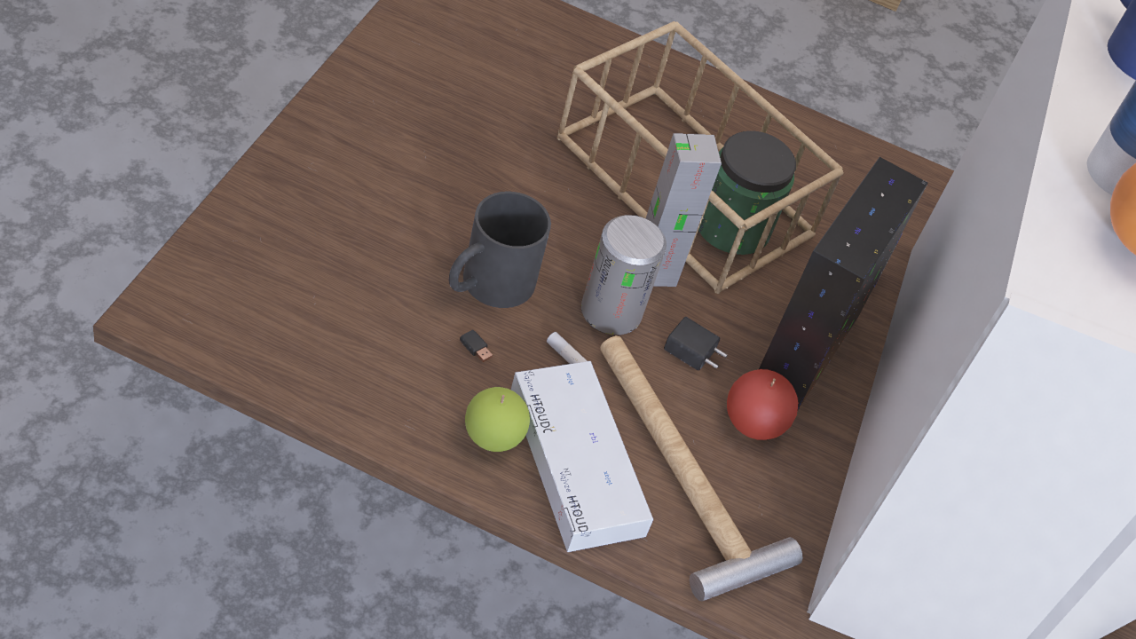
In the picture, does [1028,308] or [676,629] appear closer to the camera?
[1028,308]

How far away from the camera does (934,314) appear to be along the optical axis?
1402 mm

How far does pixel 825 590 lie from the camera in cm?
142.1

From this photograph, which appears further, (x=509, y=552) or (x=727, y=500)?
(x=509, y=552)

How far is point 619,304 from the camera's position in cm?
158.3

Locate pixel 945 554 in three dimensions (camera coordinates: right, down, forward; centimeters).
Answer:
(32.0, 19.9, 131.6)

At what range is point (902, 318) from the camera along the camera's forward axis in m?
1.627

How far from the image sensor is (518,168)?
1.754 m

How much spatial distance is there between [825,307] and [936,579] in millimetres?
287

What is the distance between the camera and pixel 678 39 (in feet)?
9.530

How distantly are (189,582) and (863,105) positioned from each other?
153.6cm

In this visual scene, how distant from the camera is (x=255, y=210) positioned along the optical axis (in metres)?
1.645

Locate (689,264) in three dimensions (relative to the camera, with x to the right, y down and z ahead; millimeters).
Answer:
(133, -61, 1702)

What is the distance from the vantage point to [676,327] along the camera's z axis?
161.8 centimetres

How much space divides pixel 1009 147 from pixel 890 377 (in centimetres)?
28.0

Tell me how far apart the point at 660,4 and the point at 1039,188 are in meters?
1.860

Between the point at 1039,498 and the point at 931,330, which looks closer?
the point at 1039,498
